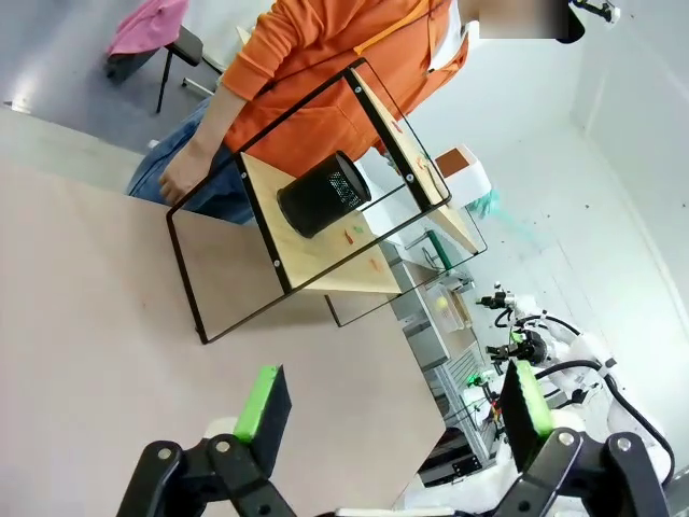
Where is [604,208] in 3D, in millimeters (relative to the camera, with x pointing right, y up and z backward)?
(1936, 415, -2438)

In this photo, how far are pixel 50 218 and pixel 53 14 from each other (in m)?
1.78

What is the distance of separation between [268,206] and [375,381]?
607mm

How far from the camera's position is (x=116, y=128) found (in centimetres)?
140.8

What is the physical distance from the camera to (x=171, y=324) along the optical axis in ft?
1.52

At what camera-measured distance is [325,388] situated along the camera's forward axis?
71.4cm

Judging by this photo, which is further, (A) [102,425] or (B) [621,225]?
(B) [621,225]

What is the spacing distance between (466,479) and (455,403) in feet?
3.03

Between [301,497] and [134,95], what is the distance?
188.2 cm

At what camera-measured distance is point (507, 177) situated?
110.67 inches

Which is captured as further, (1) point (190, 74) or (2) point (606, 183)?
(2) point (606, 183)

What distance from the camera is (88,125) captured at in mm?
1258

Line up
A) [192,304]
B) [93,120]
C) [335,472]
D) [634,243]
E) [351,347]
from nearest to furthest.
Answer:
[192,304], [335,472], [351,347], [93,120], [634,243]

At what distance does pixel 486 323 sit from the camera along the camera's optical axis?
2691 millimetres

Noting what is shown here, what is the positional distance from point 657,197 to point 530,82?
4.210ft

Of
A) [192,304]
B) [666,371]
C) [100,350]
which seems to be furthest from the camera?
[666,371]

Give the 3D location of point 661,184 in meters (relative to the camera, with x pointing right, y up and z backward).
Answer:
(2.309, 0.578, -2.127)

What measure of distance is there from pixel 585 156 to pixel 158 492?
3275 mm

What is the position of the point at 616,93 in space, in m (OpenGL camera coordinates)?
(2.061, 1.295, -2.242)

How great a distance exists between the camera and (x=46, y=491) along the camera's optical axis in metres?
0.22

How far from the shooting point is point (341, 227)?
0.65 m

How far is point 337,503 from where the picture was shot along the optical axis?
1.809 feet

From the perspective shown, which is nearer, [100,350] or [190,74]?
[100,350]
